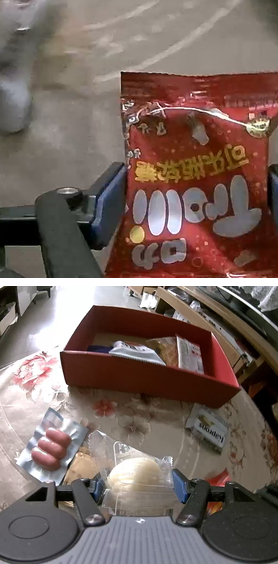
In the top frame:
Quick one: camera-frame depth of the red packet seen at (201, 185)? 13.2 centimeters
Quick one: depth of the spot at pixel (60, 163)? 18.4 centimeters
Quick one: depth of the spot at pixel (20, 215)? 9.2 centimeters
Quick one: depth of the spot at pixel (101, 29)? 19.7 centimeters
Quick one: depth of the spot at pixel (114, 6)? 19.9 centimeters
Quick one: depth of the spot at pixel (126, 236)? 13.5 centimeters
